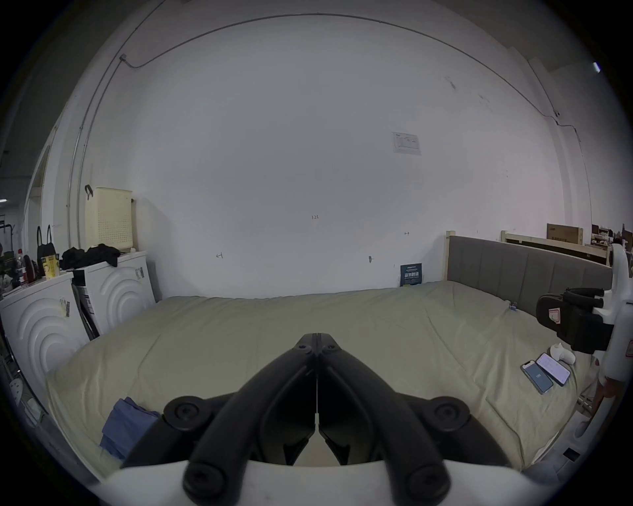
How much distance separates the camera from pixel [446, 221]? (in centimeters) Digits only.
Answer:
115.3
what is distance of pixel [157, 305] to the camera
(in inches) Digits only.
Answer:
34.6
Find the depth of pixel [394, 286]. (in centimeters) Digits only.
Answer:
120.8
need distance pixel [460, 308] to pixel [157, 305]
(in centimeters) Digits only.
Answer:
169.1
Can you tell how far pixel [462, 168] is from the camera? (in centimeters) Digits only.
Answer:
109.4
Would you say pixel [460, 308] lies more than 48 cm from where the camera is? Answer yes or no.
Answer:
Yes.
